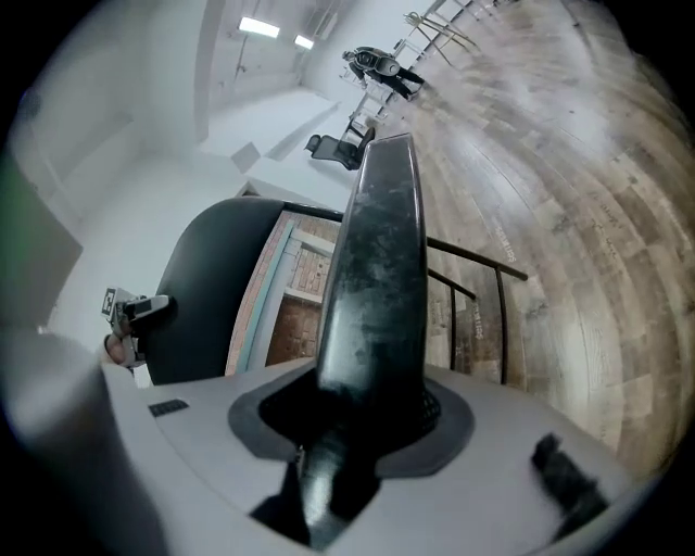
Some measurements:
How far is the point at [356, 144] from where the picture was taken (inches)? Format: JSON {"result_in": 109.1}
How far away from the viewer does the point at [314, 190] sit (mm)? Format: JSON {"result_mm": 1622}
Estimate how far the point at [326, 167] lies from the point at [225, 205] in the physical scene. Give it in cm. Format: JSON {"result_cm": 244.5}
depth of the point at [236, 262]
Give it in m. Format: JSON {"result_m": 0.249}
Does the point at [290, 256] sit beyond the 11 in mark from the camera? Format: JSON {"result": true}
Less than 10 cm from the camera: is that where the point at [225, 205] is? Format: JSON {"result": false}
